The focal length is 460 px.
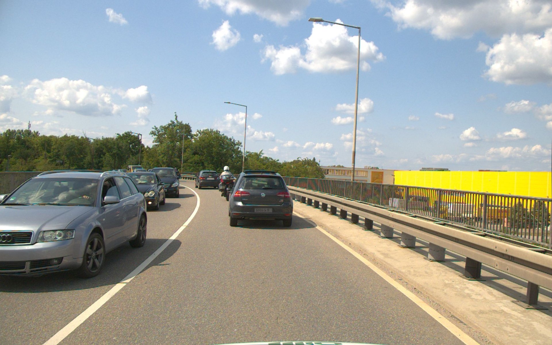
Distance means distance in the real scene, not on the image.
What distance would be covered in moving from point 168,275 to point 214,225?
6.43m

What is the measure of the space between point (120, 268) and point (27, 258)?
1.62 meters

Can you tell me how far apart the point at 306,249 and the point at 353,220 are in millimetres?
3975

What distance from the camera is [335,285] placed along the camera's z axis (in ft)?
21.1

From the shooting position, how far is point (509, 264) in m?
5.10

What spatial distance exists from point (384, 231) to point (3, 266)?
7.50 metres

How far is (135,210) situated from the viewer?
8.78 metres

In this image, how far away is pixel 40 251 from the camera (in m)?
5.92

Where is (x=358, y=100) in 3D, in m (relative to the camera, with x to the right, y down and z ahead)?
(3.96, -3.36, 23.63)

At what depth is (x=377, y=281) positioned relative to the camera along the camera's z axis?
21.9 feet

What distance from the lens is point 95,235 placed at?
652cm

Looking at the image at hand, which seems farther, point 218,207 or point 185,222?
point 218,207

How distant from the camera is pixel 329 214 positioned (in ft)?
50.9

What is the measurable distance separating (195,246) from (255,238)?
1.67m

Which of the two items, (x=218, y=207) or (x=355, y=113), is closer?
(x=218, y=207)

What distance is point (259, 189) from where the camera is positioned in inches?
463

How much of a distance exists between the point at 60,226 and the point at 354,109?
61.6 ft

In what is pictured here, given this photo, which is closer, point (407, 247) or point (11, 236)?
point (11, 236)

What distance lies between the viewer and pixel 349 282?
654 cm

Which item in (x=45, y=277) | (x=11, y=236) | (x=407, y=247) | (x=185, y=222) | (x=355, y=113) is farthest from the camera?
(x=355, y=113)

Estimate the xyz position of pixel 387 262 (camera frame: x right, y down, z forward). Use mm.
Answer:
(1791, 1472, 7763)

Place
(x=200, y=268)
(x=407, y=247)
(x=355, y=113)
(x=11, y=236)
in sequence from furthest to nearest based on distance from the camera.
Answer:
(x=355, y=113) > (x=407, y=247) > (x=200, y=268) > (x=11, y=236)

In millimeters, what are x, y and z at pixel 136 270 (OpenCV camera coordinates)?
(-2253, 1495, 7247)
